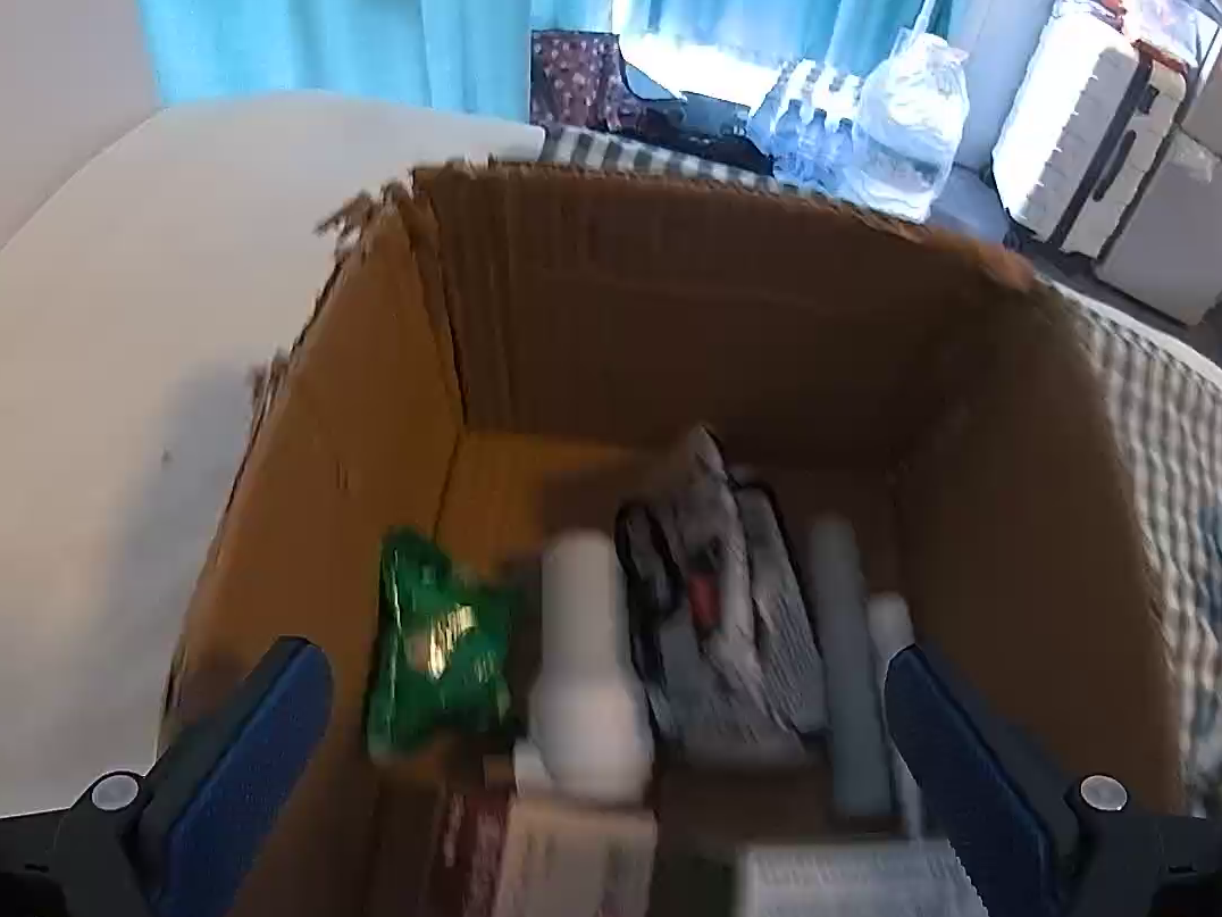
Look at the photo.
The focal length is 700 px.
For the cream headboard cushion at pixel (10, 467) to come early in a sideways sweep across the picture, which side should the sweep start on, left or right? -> left
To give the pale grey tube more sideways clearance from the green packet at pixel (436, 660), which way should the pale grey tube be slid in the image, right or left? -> right
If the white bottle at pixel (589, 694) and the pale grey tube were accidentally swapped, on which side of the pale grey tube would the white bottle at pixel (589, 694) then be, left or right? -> right
